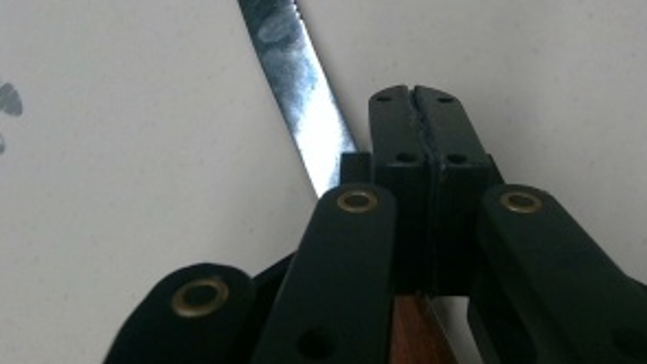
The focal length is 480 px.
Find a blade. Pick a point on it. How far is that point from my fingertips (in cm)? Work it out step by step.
Where the fingertips would meet: pixel (420, 174), depth ≈ 11.2 cm
Blade: pixel (290, 66), depth ≈ 12.2 cm
Ahead = object depth - fingertip depth = 12.2 - 11.2 = 1.0 cm
Right of the fingertips ≈ -3.2 cm
Down from the fingertips ≈ -2.7 cm
Total distance = sqrt(ahead^2 + right^2 + down^2) = sqrt(1.0^2 + (-3.2)^2 + (-2.7)^2) = 4.3 cm
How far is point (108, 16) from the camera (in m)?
0.14
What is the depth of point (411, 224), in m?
0.08
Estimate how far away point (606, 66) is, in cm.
10.3
